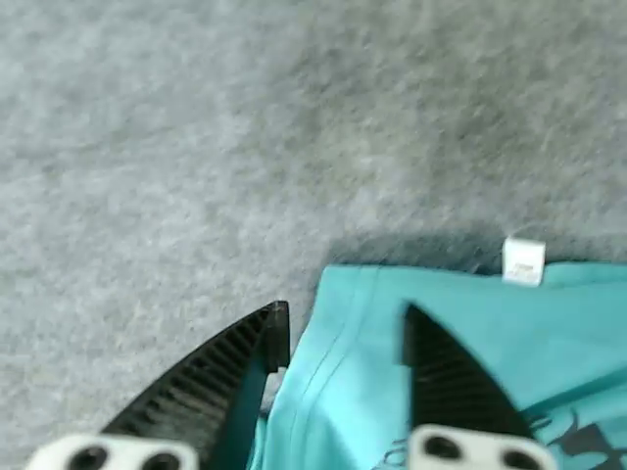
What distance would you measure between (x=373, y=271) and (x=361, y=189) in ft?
0.099

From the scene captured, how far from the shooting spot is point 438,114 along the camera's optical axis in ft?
0.442

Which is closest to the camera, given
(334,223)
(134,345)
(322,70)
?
(322,70)

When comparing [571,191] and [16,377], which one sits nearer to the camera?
[571,191]

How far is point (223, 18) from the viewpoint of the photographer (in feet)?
0.387

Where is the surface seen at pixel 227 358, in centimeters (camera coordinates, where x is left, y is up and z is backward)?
(1.7, -2.9, -10.2)

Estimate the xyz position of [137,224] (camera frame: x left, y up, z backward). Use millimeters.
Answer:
(54, 2, -146)

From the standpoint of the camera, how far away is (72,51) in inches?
4.68

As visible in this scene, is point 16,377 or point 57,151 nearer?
point 57,151

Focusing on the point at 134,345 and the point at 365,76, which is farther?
the point at 134,345

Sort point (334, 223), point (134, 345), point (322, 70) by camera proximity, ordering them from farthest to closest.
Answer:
point (134, 345), point (334, 223), point (322, 70)

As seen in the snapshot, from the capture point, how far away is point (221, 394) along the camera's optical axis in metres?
0.091

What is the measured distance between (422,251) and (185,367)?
9.4cm

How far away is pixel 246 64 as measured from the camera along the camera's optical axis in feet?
0.406

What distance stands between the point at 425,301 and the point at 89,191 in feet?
0.378

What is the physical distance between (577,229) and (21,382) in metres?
0.220

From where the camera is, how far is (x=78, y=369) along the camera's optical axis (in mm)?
176

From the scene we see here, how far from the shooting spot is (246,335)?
113 mm

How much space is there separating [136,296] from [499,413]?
0.124m

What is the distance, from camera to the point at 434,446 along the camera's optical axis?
7.4 cm

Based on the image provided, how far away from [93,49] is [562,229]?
161 mm

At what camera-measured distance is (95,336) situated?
6.63 inches

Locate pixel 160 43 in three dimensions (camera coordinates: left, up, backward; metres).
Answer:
(0.038, 0.050, -0.120)
